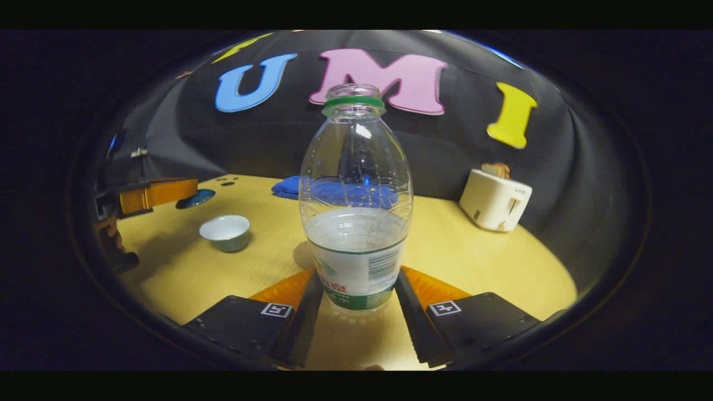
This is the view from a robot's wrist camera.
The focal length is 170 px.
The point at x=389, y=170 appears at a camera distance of 3.2 in.
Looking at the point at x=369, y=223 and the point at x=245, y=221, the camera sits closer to the point at x=369, y=223.
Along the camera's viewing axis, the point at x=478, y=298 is 2.6 in out.
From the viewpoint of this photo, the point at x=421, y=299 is 3.4 in away.
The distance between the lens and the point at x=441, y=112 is 13.7 in.
